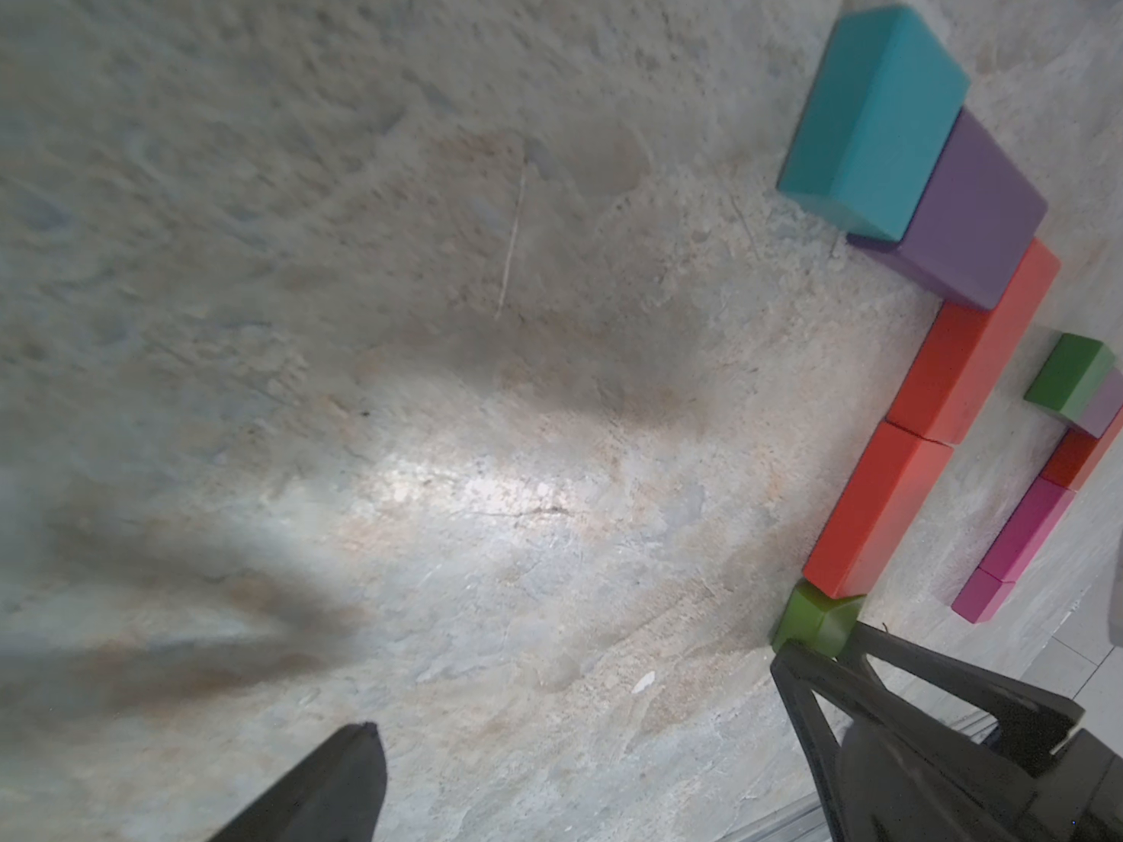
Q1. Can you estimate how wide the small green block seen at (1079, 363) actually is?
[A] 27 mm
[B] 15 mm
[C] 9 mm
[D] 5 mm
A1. [A]

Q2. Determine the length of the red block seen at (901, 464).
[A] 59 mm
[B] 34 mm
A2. [A]

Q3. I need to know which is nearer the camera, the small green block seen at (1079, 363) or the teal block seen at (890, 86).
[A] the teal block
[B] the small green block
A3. [A]

